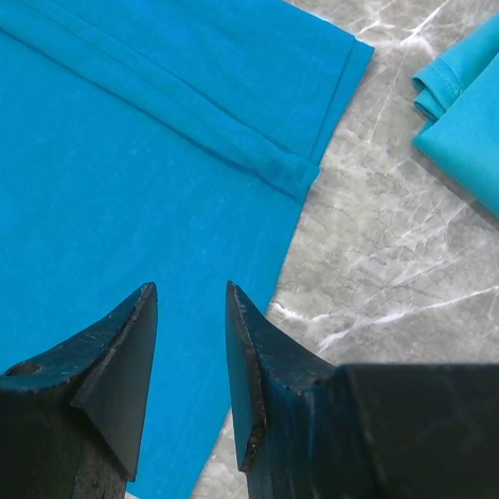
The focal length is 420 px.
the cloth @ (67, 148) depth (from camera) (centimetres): 26.3
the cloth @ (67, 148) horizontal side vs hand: left
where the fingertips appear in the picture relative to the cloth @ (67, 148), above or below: below
